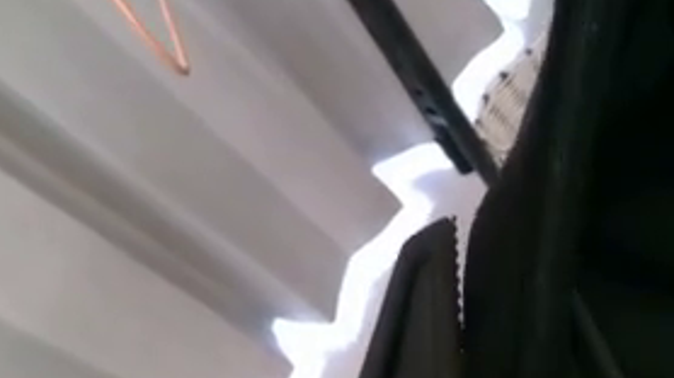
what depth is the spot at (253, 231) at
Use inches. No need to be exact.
Around 48 in.
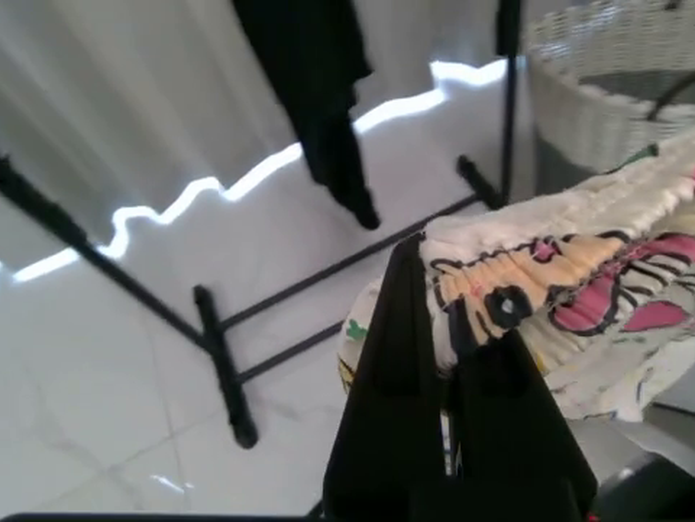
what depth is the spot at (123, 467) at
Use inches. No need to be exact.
Around 37 in.
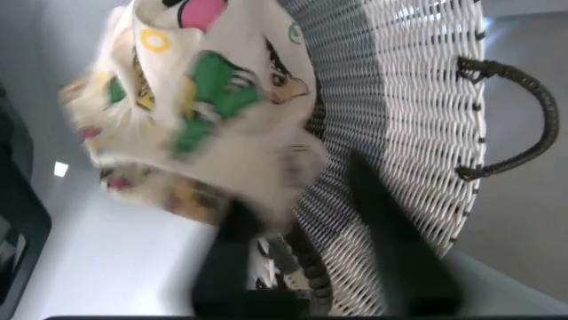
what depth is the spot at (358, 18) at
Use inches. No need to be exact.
Around 15 in.
